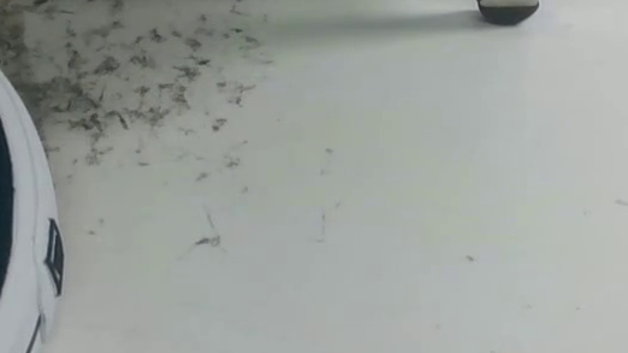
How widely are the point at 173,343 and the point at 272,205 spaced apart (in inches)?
2.31

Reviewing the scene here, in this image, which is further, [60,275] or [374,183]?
[374,183]

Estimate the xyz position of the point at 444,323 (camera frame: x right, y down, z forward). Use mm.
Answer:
(35, 39, 287)

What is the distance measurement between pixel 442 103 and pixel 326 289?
93mm

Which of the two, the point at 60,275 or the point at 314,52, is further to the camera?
the point at 314,52

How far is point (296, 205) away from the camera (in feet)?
1.059

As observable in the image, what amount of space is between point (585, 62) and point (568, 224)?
0.279 feet

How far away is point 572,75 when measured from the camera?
0.372 m

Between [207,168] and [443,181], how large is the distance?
72 mm

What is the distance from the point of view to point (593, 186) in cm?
32.9

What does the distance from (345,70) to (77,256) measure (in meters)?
0.118

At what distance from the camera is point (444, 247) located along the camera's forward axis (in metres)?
0.309

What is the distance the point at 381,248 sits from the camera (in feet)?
1.014

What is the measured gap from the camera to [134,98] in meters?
0.363

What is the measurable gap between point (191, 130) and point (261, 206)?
0.142ft

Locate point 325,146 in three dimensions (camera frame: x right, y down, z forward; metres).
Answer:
(0.004, -0.009, 0.344)

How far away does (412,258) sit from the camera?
0.305 m

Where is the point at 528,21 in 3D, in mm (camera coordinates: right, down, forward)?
(78, -56, 398)

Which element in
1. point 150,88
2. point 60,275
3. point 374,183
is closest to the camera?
point 60,275

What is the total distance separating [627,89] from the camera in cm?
36.6

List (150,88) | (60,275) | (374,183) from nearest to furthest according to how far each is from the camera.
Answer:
(60,275), (374,183), (150,88)

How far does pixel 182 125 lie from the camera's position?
35.2cm
